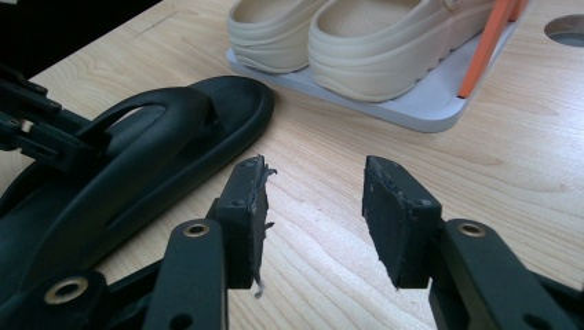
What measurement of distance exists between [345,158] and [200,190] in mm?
111

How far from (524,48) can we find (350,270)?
0.778 ft

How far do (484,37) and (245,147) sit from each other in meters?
0.182

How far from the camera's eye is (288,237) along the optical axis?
0.189 m

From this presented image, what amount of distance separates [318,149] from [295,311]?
11.4 centimetres

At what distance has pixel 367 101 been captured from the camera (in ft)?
0.732

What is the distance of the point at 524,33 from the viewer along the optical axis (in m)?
0.259

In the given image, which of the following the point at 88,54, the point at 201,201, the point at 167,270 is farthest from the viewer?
the point at 88,54

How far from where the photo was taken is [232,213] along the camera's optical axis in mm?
73

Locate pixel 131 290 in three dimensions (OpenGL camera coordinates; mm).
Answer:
(-34, -27, -63)

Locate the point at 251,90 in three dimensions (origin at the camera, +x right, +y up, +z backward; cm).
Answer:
(-3.4, 6.4, -25.8)

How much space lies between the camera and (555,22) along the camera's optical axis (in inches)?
10.19

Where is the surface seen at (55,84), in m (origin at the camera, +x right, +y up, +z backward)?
(-0.317, 0.108, -0.400)

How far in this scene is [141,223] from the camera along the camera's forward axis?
20.6cm

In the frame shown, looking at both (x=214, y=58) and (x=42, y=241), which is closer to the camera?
(x=42, y=241)

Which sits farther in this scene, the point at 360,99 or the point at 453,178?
the point at 360,99

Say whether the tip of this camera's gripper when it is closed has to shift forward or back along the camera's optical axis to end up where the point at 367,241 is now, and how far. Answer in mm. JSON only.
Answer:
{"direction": "forward", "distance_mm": 64}

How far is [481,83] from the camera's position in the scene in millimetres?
232

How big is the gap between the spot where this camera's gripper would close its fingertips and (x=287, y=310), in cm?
8.9

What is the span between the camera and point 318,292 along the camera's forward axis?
164mm

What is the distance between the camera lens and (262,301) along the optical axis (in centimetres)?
16.8

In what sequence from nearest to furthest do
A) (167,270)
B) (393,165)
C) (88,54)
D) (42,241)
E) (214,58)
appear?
1. (167,270)
2. (393,165)
3. (42,241)
4. (214,58)
5. (88,54)

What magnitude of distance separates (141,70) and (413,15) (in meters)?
0.320

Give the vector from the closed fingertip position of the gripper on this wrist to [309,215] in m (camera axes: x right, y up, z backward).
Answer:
(0.003, -0.026, -0.083)

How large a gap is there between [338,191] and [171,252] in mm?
150

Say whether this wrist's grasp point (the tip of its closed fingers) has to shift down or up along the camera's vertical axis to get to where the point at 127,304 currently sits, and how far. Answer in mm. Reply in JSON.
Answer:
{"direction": "down", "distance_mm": 23}

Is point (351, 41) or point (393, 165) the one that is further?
point (351, 41)
